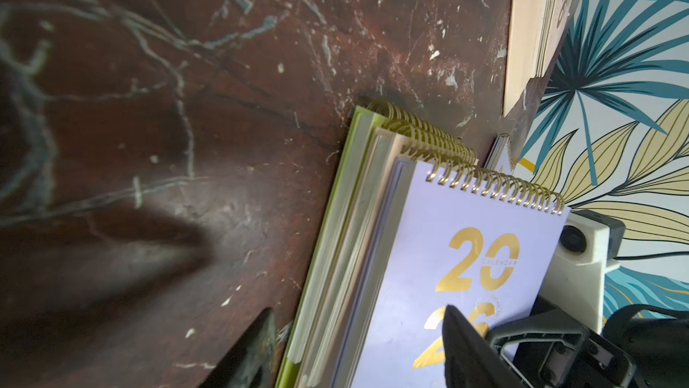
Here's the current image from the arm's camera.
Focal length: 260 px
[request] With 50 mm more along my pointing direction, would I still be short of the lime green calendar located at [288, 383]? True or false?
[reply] False.
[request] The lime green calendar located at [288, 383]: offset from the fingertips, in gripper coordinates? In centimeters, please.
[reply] 4.2 cm to the left, 9.0 cm down, 2.3 cm forward.
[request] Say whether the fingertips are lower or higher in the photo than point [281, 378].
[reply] Higher.
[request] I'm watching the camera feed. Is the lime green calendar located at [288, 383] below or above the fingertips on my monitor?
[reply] Below.
